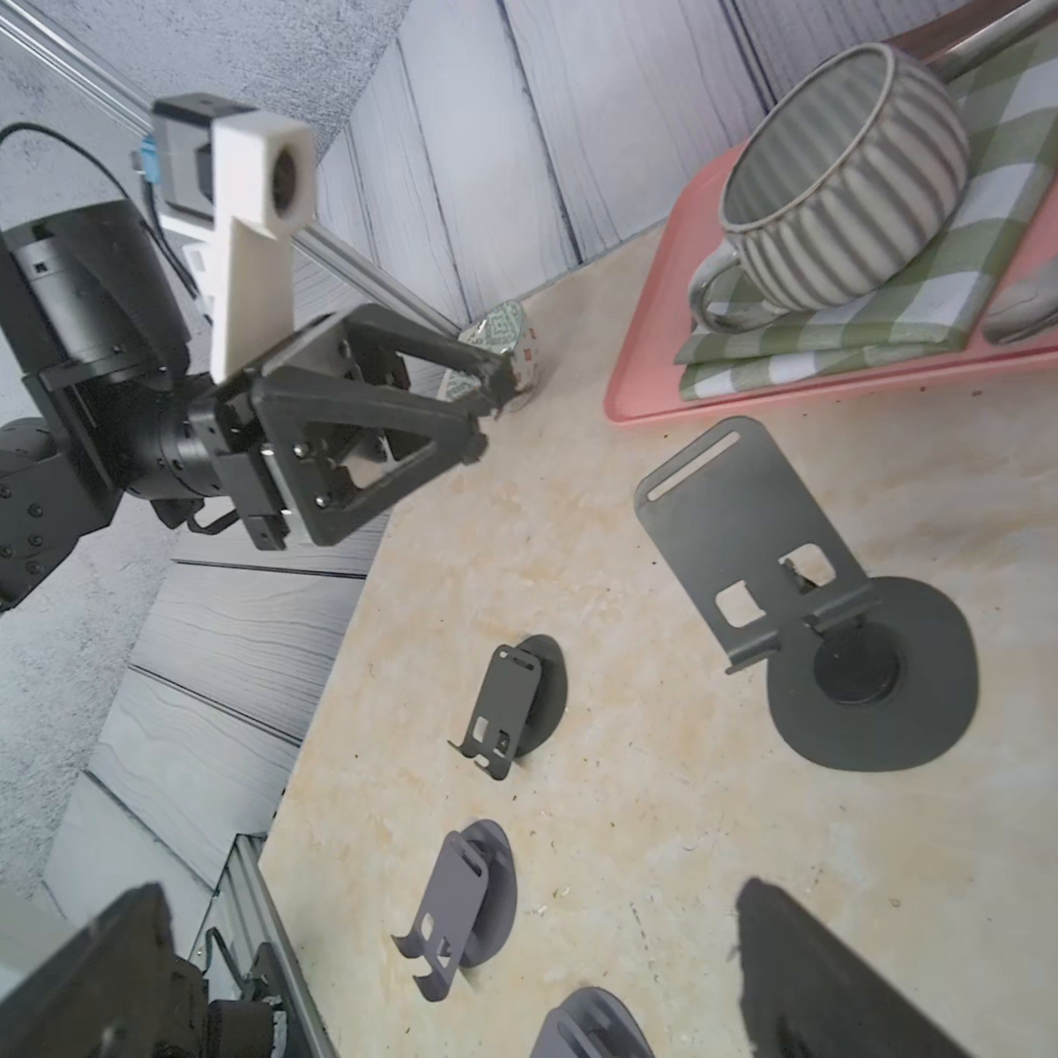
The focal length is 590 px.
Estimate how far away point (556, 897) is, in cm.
34.9
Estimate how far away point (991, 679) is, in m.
0.225
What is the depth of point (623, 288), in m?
0.513
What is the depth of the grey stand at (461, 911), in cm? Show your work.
Real size ≈ 6.4 cm
Edge pixels: (425, 892), (507, 936)
Apparent size = √((507 − 425)² + (936 − 892)²) = 93 px
Depth = focal length × real size / apparent size = 590 × 6.4 / 93 = 40.6 cm
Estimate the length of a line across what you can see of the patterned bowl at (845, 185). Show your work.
Real size ≈ 10.3 cm
Edge pixels: (752, 134), (893, 275)
Apparent size = √((893 − 752)² + (275 − 134)²) = 199 px
